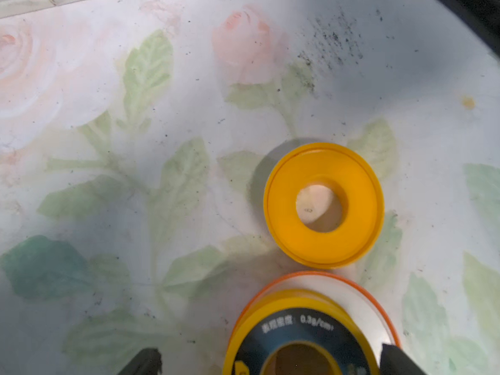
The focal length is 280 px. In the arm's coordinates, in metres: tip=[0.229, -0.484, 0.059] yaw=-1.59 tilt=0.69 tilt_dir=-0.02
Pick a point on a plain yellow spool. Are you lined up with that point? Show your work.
Plain yellow spool: at (328, 164)
Going straight down, the gripper lands at: (267, 349)
Error right in the picture ≈ 0.030 m
Error up in the picture ≈ 0.068 m
Picture right, in the arm's axes = (cos(yaw), sin(yaw)) = (cos(-1.59), sin(-1.59)) = (-0.019, -1.000)
Picture up, in the arm's axes = (-sin(yaw), cos(yaw)) = (1.000, -0.019)
Move = error right × picture right + error up × picture up = 0.030 × (-0.019, -1.000) + 0.068 × (1.000, -0.019) = (0.067, -0.031) m
Target = tip + move = (0.229, -0.484) + (0.067, -0.031) = (0.296, -0.515) m
Distance to move = √(0.067² + (-0.031)²) = 0.074 m
Lined up (within 0.02 m)? 0.074 ≥ 0.02, so no
